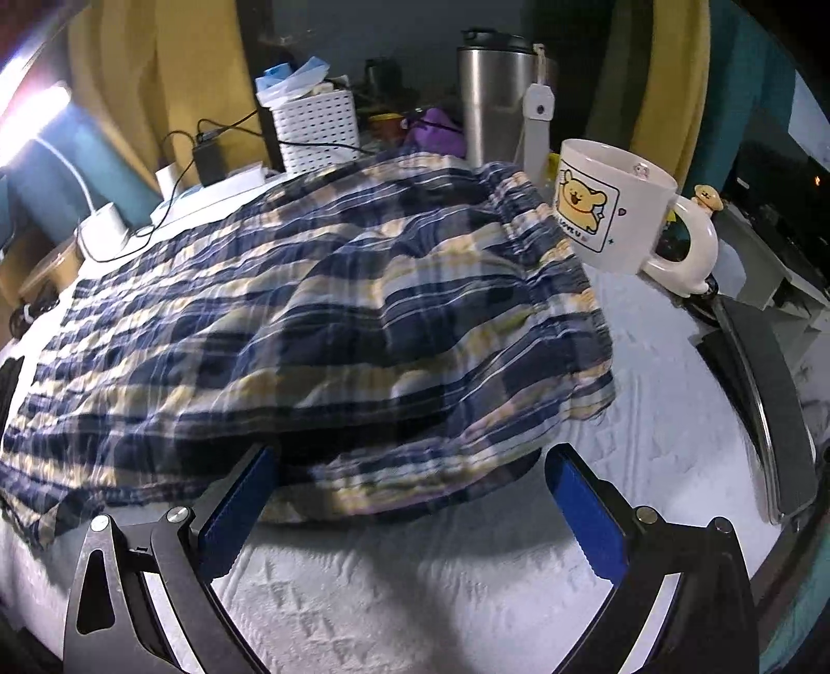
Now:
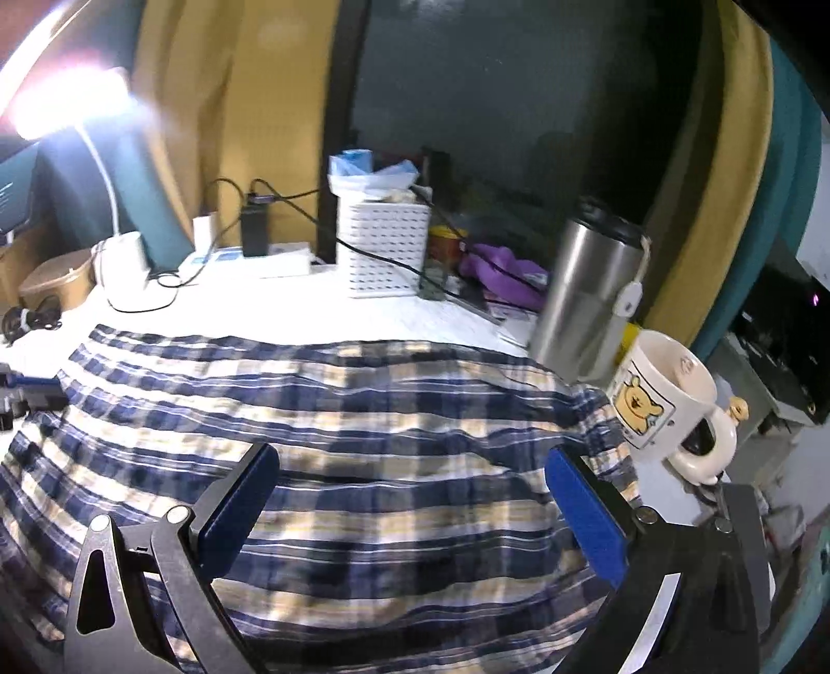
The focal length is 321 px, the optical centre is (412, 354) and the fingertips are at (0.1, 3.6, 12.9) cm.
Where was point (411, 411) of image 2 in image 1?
[332, 224]
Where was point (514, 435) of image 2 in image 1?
[421, 220]
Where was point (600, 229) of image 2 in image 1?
[492, 47]
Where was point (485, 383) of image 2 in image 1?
[391, 183]
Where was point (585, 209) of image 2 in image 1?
[469, 36]
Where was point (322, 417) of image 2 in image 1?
[258, 250]
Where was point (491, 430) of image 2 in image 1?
[406, 224]
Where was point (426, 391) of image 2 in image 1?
[346, 208]
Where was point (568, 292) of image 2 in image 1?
[482, 112]
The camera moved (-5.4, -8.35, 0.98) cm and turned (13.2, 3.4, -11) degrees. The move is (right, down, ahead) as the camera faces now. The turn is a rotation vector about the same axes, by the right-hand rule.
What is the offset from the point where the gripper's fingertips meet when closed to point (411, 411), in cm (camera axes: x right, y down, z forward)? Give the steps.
In image 1: (332, 224)
Lens distortion: too large to triangulate
Estimated depth ≈ 19.7 cm
Right of the camera = (x - centre x) · depth / focal length = (411 - 412) · 19.7 / 321 = -0.1 cm
Down from the camera = (y - centre y) · depth / focal length = (411 - 354) · 19.7 / 321 = 3.5 cm
Offset = (right, down, depth) - fingertips = (-0.1, 3.5, 19.7) - (0.1, 3.6, 12.9) = (-0.2, -0.1, 6.8) cm
Between the fingers? no
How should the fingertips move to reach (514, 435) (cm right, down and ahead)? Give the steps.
In image 1: (421, 220)
Lens distortion: too large to triangulate
Estimated depth ≈ 18.2 cm
Right of the camera ≈ 6.1 cm
Down from the camera ≈ 4.9 cm
Offset = (right, down, depth) - fingertips = (6.1, 4.9, 18.2) - (0.1, 3.6, 12.9) = (6.0, 1.3, 5.3) cm
Between the fingers? no
